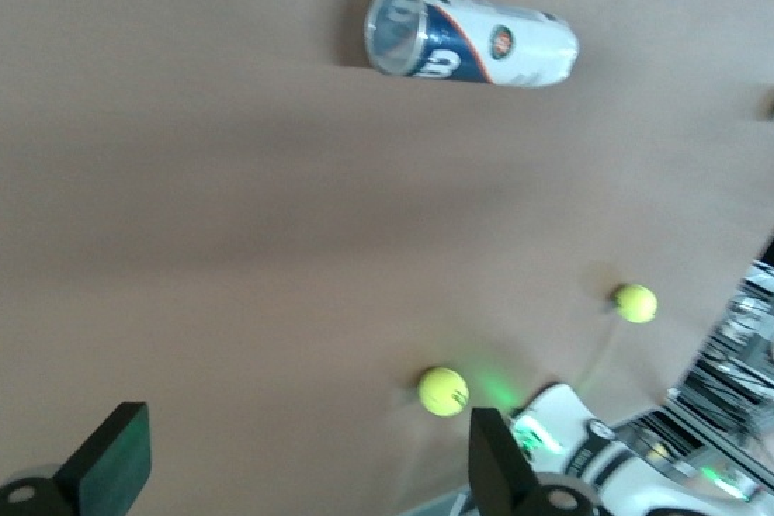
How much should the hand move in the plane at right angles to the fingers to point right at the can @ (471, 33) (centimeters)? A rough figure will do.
right by 12 centimeters / up by 20 centimeters
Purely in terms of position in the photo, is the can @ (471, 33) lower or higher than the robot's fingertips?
higher
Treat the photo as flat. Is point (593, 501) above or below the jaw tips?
below
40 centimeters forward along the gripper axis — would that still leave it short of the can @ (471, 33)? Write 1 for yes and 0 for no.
0
